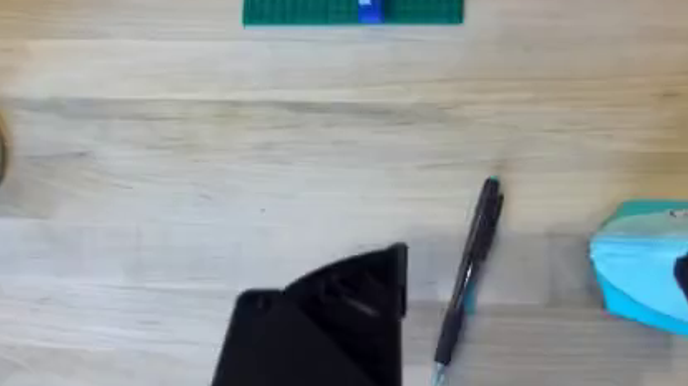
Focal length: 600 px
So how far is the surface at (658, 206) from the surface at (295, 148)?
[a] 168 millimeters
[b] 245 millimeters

[b] 245 millimeters

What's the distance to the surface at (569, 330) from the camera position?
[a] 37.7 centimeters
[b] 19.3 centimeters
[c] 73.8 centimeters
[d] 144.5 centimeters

[a] 37.7 centimeters

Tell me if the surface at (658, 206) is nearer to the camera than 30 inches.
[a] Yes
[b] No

[a] Yes

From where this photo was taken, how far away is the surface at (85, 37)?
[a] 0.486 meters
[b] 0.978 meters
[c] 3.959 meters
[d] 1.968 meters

[a] 0.486 meters

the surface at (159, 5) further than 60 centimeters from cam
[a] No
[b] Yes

[a] No

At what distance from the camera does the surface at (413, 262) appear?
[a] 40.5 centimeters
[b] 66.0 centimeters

[a] 40.5 centimeters

